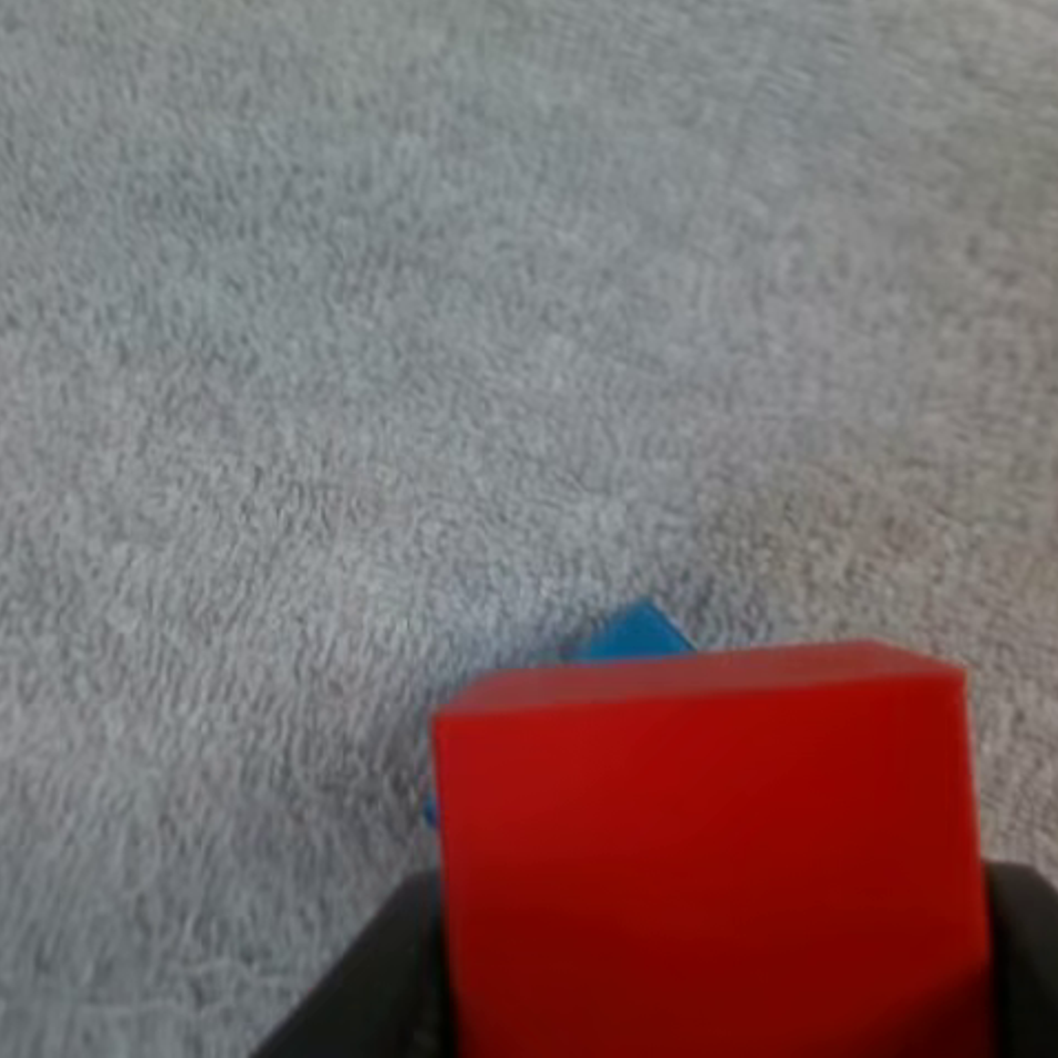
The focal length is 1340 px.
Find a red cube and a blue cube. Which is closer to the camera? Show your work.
Red cube: at (707, 846), depth ≈ 9.4 cm
Blue cube: at (631, 638), depth ≈ 17.6 cm
Depths: 9.4 < 17.6
Answer: red cube
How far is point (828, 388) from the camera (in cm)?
21.5
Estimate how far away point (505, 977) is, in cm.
9.3
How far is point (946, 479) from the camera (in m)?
0.211
